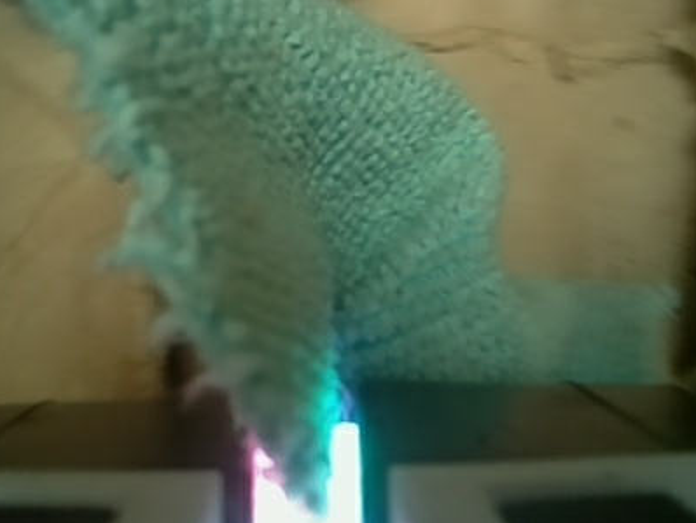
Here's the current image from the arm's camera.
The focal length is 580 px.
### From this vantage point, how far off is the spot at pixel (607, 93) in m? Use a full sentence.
In camera coordinates, the spot at pixel (607, 93) has a depth of 0.109 m.

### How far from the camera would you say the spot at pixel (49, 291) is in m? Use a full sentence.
Measured from the camera, the spot at pixel (49, 291) is 0.099 m away.

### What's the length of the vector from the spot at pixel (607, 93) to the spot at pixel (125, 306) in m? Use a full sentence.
The Euclidean distance from the spot at pixel (607, 93) to the spot at pixel (125, 306) measures 0.097 m.

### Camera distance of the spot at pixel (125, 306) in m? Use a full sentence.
Relative to the camera, the spot at pixel (125, 306) sits at a depth of 0.099 m.

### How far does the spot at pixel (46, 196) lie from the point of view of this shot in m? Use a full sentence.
The spot at pixel (46, 196) is at a depth of 0.098 m.

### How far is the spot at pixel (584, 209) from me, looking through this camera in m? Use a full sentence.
The estimated depth of the spot at pixel (584, 209) from the camera is 0.108 m.

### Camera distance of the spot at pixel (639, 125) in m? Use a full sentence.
The distance between the lens and the spot at pixel (639, 125) is 0.110 m.

